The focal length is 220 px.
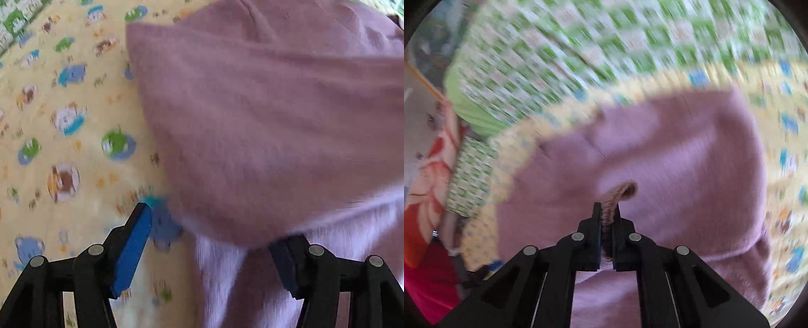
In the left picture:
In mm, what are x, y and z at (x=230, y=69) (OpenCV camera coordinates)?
(20, -68, 145)

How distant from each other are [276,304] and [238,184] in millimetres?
72

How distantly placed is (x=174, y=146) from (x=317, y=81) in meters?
0.114

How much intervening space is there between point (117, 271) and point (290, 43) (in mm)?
195

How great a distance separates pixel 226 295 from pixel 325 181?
3.33 inches

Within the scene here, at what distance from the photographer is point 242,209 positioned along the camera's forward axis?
10.5 cm

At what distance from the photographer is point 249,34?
0.532 feet

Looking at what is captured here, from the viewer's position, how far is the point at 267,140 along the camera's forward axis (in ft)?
0.396

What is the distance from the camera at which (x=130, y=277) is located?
7.6 centimetres

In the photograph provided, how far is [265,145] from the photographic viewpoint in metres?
0.119

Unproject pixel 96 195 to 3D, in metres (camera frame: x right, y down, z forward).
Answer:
(-0.072, 0.022, 0.137)

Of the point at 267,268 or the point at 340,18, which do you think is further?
the point at 340,18

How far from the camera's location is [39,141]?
14.9cm

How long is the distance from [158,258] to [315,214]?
0.307 feet

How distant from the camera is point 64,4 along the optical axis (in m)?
0.204

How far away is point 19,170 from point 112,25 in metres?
0.177

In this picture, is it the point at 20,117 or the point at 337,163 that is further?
the point at 20,117

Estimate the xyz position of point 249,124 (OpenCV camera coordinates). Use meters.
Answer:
(0.028, -0.024, 0.126)

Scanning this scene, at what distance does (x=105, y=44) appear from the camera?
0.607 feet

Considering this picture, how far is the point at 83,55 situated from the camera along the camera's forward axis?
181mm

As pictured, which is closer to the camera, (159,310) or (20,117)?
(159,310)
